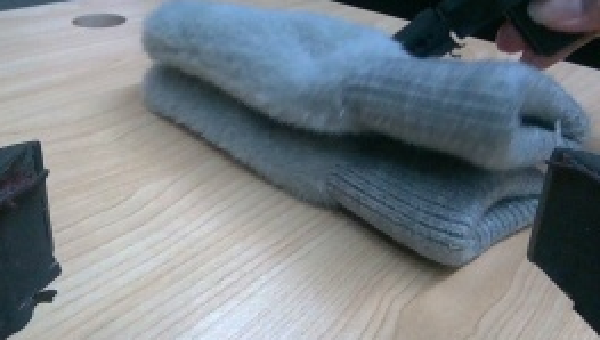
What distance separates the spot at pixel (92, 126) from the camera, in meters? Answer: Roughly 0.270 meters.
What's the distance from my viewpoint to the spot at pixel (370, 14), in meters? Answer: It's 0.535 meters away.
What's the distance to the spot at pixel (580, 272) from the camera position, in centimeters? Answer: Roughly 8.7 centimeters from the viewpoint.
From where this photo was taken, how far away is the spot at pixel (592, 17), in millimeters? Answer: 205 millimeters or so.
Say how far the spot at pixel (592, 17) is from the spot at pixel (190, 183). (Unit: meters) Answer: They're about 0.181 meters apart.
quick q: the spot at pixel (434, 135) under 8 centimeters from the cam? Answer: No.
